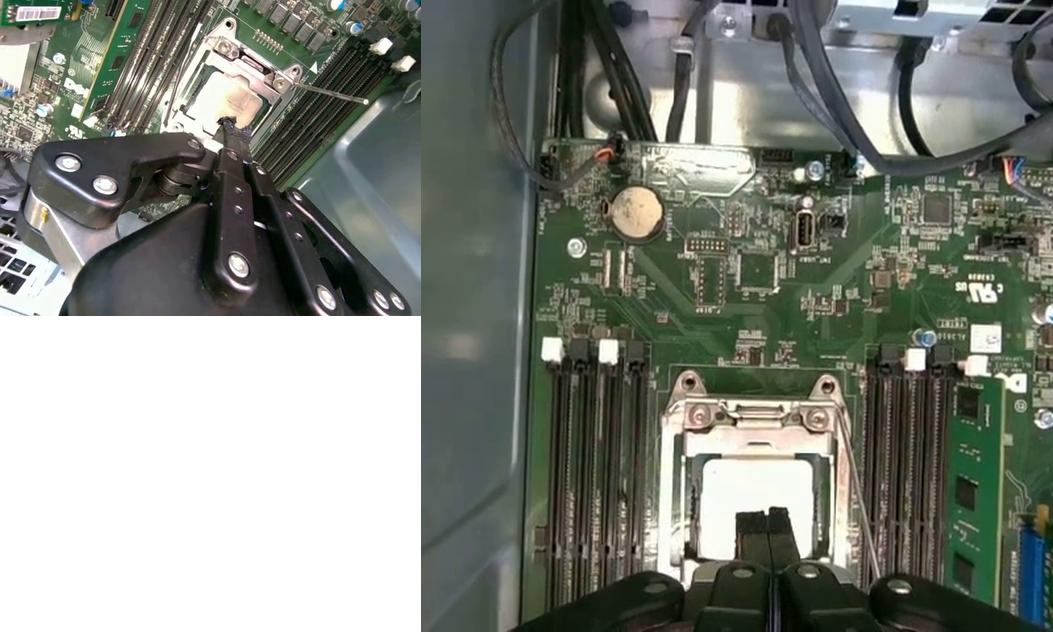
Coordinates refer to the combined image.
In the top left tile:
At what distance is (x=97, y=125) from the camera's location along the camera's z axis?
8.42 inches

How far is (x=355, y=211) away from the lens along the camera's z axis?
161mm

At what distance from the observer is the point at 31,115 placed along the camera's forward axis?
0.212 meters

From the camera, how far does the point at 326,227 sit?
0.344 feet

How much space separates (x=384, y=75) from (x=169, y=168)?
16.7 cm

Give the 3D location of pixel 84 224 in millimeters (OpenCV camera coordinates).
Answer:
(-33, 18, 69)

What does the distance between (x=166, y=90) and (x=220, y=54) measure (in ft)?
0.153

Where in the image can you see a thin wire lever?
(328, 92)

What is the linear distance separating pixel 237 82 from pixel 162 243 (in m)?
0.141

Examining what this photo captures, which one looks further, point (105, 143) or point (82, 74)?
point (82, 74)

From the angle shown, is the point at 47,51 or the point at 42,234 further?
the point at 47,51

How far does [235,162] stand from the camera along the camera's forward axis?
0.120 m

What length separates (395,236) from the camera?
13.2 centimetres

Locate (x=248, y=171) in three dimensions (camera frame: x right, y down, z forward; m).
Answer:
(0.019, 0.007, 0.126)

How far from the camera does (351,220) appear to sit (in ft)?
0.526

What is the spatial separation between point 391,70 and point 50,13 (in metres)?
0.208

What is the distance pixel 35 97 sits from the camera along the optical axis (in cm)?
20.4

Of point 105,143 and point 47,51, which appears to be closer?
point 105,143
